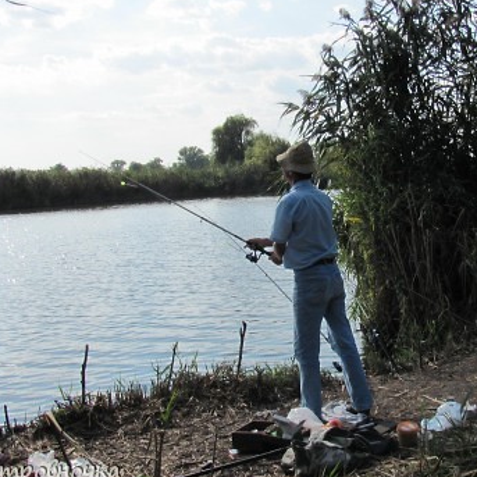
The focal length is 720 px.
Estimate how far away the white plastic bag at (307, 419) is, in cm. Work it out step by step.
Edge pixels: (290, 409), (323, 427)
Actual span: about 22.2 cm
Apparent span = sqrt((323 - 290)^2 + (427 - 409)^2) = 38 px
Depth = focal length * actual span / apparent span = 720 * 22.2 / 38 = 420.6 cm
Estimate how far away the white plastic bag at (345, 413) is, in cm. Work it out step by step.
Edge pixels: (322, 409), (368, 417)
Actual span: about 30.9 cm
Apparent span = sqrt((368 - 322)^2 + (417 - 409)^2) = 47 px
Depth = focal length * actual span / apparent span = 720 * 30.9 / 47 = 473.4 cm
